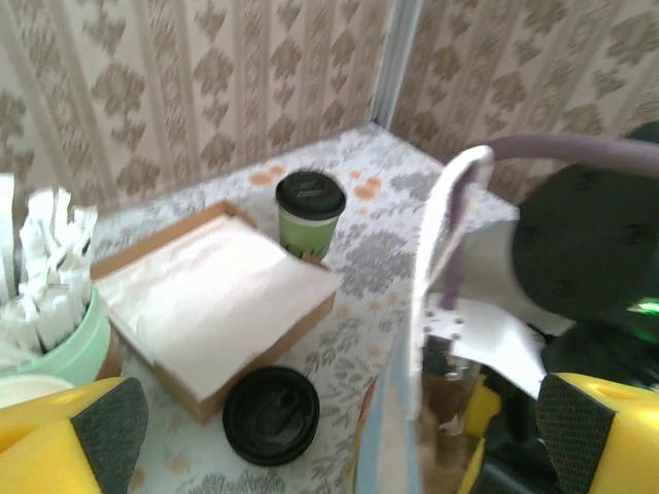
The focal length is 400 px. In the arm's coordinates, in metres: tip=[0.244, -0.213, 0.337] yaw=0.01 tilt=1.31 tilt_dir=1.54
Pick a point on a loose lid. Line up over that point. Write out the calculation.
Loose lid: at (271, 415)
Where the gripper would land: below the image
Gap right in the image ≈ -0.024 m
Gap up in the image ≈ 0.134 m
Image right, in the arm's axes = (cos(yaw), sin(yaw)) = (cos(0.01), sin(0.01)) = (1.000, 0.010)
Image up, in the arm's axes = (-sin(yaw), cos(yaw)) = (-0.010, 1.000)
Move = gap right × image right + gap up × image up = -0.024 × (1.000, 0.010) + 0.134 × (-0.010, 1.000) = (-0.025, 0.134) m
Target = tip + move = (0.244, -0.213) + (-0.025, 0.134) = (0.219, -0.079) m
Length of the move = √((-0.025)² + 0.134²) = 0.136 m
Already lined up (within 0.02 m)? 0.136 ≥ 0.02, so no
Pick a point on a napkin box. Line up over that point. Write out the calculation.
Napkin box: at (216, 298)
Where the gripper would land: below the image
Gap right in the image ≈ -0.098 m
Gap up in the image ≈ 0.253 m
Image right, in the arm's axes = (cos(yaw), sin(yaw)) = (cos(0.01), sin(0.01)) = (1.000, 0.010)
Image up, in the arm's axes = (-sin(yaw), cos(yaw)) = (-0.010, 1.000)
Move = gap right × image right + gap up × image up = -0.098 × (1.000, 0.010) + 0.253 × (-0.010, 1.000) = (-0.101, 0.252) m
Target = tip + move = (0.244, -0.213) + (-0.101, 0.252) = (0.143, 0.039) m
Length of the move = √((-0.101)² + 0.252²) = 0.271 m
Already lined up (within 0.02 m)? 0.271 ≥ 0.02, so no
